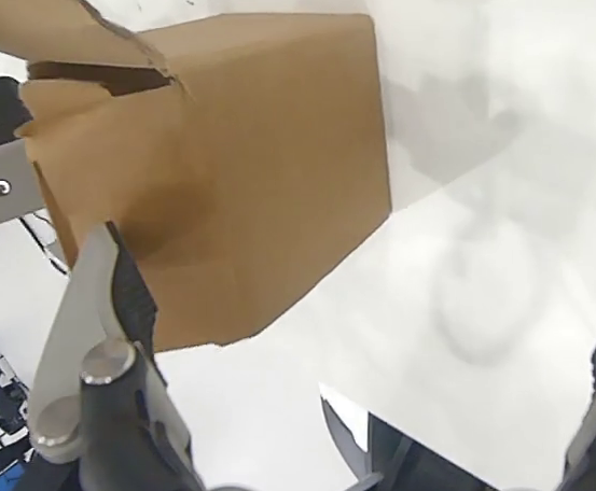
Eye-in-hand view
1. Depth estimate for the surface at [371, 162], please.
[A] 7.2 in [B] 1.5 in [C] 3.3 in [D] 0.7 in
[A] 7.2 in
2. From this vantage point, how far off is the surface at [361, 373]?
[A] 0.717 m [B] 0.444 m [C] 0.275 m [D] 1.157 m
[C] 0.275 m
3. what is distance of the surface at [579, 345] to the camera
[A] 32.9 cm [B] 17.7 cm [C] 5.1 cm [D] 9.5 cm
[B] 17.7 cm
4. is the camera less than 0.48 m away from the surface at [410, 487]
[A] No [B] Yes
[A] No
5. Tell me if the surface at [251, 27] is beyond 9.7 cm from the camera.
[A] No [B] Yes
[B] Yes
